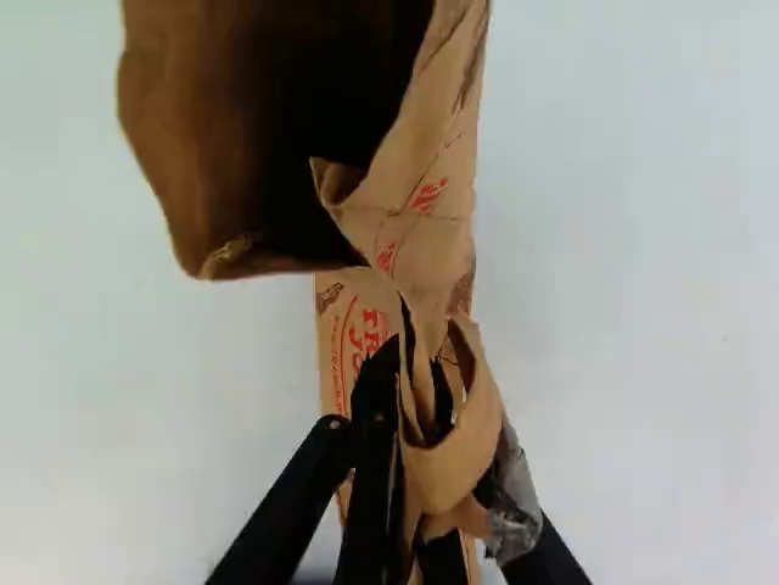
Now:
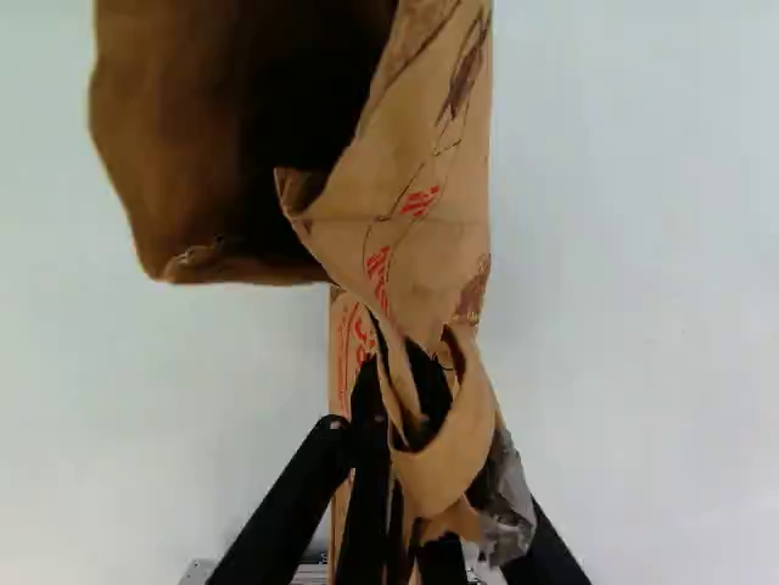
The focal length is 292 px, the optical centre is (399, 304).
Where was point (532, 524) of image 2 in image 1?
on the gripper
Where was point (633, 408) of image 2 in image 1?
[664, 426]
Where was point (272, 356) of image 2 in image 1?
[254, 369]
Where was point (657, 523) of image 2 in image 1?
[682, 546]
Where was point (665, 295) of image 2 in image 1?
[705, 299]
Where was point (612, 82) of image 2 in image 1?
[653, 49]
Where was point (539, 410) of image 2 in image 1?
[560, 428]
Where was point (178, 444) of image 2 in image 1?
[151, 466]
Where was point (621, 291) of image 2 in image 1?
[657, 295]
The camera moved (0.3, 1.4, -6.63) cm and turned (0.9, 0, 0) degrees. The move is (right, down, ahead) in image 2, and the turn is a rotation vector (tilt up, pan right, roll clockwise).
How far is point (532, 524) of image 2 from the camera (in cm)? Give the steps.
Match in image 1: it moves with the camera, so can't triangulate
Estimated depth ≈ 8.8 cm
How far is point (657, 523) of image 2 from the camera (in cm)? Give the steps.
Match in image 1: (682, 546)
Lens distortion: too large to triangulate
Estimated depth ≈ 59.4 cm
